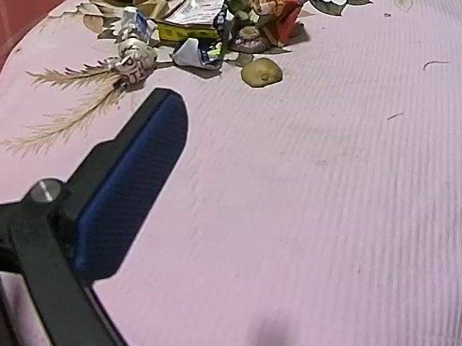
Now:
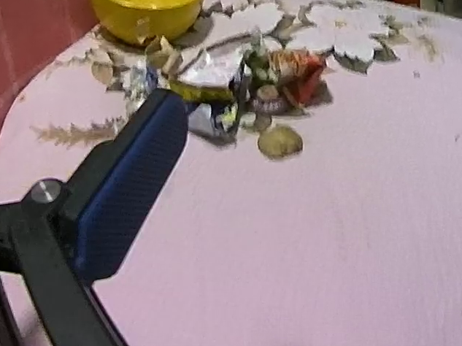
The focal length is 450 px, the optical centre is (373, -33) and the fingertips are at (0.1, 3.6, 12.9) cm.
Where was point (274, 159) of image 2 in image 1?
[256, 88]
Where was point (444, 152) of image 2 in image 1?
[414, 80]
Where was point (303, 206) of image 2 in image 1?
[284, 126]
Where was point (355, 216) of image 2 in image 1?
[331, 133]
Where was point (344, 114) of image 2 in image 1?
[321, 49]
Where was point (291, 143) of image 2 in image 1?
[272, 73]
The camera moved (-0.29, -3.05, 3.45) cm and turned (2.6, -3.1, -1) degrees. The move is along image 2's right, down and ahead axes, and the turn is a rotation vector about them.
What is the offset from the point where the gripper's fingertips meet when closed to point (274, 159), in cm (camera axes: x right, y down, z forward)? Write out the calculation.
Match in image 1: (256, 88)
Lens distortion: too large to triangulate
Depth ≈ 29.2 cm
Right of the camera ≈ -7.0 cm
Down from the camera ≈ 13.6 cm
Offset = (right, down, depth) - fingertips = (-7.0, 13.6, 29.2) - (0.1, 3.6, 12.9) = (-7.1, 10.0, 16.3) cm
If I closed now, would that point be between the fingertips? no
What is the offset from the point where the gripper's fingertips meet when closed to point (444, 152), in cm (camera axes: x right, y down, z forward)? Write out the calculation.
Match in image 1: (414, 80)
Lens distortion: too large to triangulate
Depth ≈ 30.5 cm
Right of the camera ≈ 5.2 cm
Down from the camera ≈ 13.4 cm
Offset = (right, down, depth) - fingertips = (5.2, 13.4, 30.5) - (0.1, 3.6, 12.9) = (5.1, 9.8, 17.6) cm
If I closed now, would that point be between the fingertips? no
